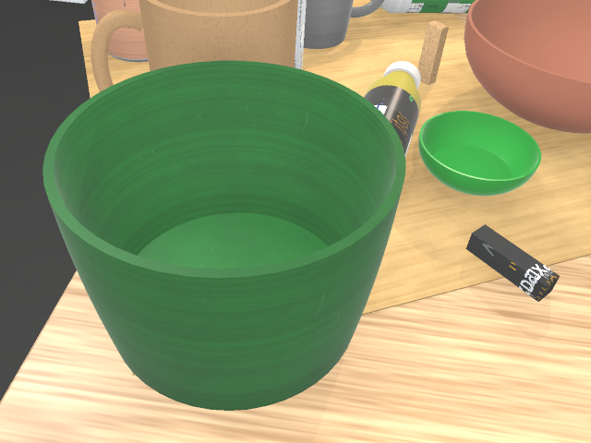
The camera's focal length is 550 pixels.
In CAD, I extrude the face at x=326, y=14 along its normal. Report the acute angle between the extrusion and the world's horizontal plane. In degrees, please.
approximately 4 degrees
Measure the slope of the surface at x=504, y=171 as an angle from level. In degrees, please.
approximately 1 degree
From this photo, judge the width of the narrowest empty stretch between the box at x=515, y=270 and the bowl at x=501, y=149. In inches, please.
approximately 1.1 in
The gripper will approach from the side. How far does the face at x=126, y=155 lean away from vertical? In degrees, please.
approximately 3 degrees
